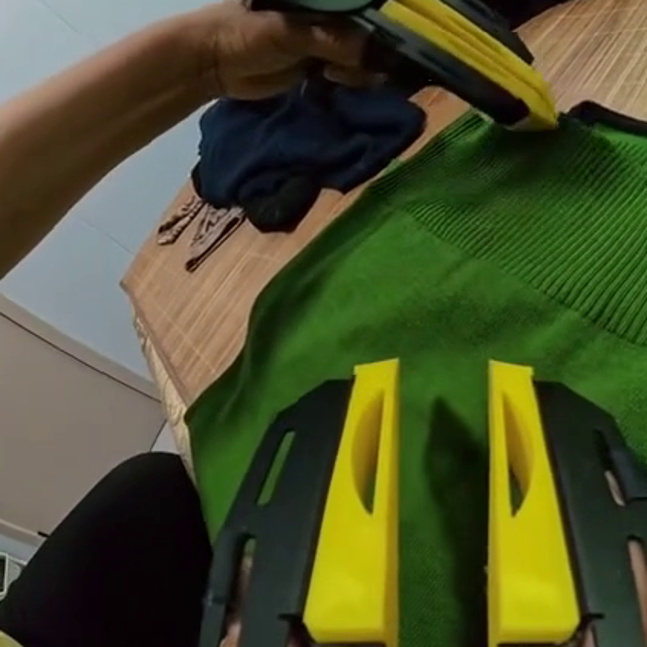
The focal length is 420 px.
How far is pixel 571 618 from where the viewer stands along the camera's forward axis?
0.047 meters

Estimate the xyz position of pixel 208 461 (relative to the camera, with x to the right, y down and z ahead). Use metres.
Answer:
(-0.093, 0.102, 0.322)

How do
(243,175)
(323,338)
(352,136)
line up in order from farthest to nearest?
1. (243,175)
2. (352,136)
3. (323,338)

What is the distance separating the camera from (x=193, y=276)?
753 millimetres

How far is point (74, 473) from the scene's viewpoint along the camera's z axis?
1.833m

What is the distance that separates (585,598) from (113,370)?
2.082m

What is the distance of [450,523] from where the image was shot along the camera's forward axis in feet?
0.525

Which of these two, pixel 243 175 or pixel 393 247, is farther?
pixel 243 175

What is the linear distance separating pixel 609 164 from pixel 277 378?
26.7 cm

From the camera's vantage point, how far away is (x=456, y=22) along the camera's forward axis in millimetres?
187

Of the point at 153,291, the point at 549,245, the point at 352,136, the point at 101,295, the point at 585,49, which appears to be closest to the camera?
the point at 549,245

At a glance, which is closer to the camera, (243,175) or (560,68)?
(560,68)

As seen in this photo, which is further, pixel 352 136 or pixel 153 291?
pixel 153 291

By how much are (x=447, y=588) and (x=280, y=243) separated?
1.476ft

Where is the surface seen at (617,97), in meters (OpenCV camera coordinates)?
(0.223, -0.199, 0.270)

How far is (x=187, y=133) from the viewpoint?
1731mm

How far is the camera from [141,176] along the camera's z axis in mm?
1700

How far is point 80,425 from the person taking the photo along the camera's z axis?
1.824 meters

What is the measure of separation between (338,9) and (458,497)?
0.236m

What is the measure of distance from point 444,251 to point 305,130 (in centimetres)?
40.7

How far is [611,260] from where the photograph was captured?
17.7cm

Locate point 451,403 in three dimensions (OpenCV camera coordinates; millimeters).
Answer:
(60, 37, 193)

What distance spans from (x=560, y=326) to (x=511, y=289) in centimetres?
3.7
